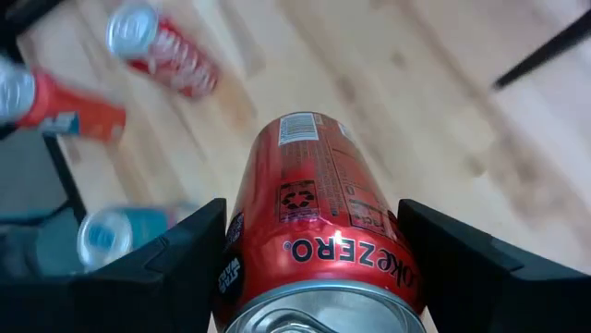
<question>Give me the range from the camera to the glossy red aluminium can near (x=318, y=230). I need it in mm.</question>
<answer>From the viewpoint of this photo, the glossy red aluminium can near (x=318, y=230) is 74 mm away.</answer>
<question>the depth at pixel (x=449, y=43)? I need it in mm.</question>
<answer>The estimated depth of pixel (x=449, y=43) from the camera is 333 mm.</answer>
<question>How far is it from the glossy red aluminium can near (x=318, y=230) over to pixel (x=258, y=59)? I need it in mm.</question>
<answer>distance from the glossy red aluminium can near (x=318, y=230) to pixel (x=258, y=59) is roughly 344 mm</answer>
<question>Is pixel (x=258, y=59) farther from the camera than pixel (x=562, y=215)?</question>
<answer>Yes.</answer>
